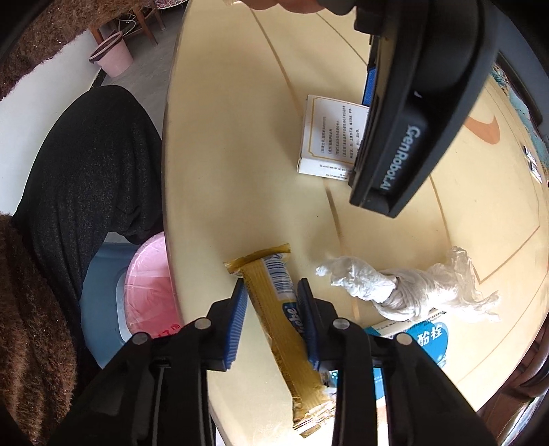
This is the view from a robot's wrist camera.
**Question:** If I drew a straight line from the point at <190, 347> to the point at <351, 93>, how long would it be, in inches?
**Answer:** 8.6 in.

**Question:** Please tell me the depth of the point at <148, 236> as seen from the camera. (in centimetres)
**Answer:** 36.9 cm.

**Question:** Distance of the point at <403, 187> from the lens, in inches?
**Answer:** 2.4 in.

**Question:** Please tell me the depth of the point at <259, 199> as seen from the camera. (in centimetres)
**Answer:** 14.0 cm.

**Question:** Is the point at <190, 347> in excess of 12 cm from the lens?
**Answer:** No.

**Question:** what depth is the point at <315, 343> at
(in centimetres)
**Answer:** 7.3 cm.

